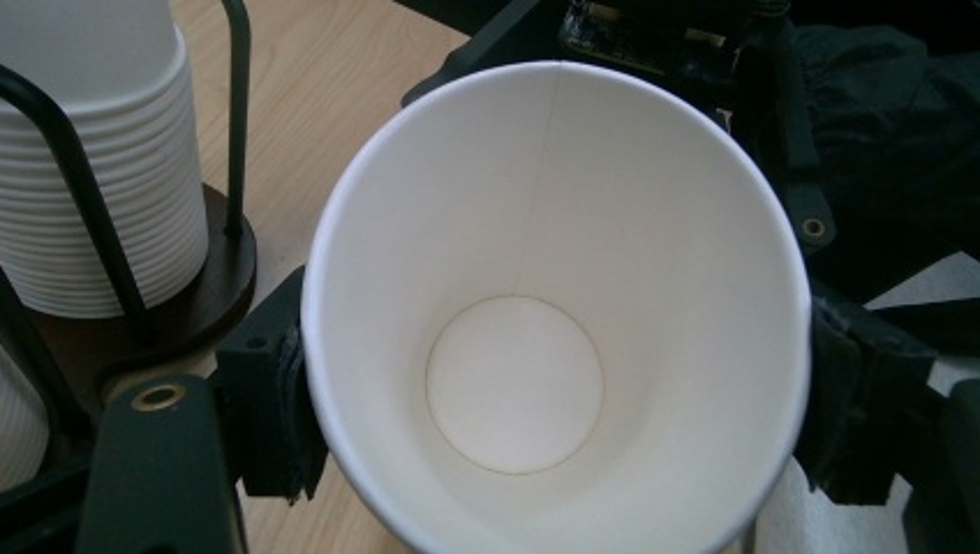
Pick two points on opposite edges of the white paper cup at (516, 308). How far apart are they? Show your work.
Physical size ≈ 7.0 cm
Endpoints: (303, 308), (807, 308)
Size in the image = 807 - 303 = 504 px
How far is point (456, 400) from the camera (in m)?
0.119
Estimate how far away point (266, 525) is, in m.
0.183
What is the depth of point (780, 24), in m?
0.143
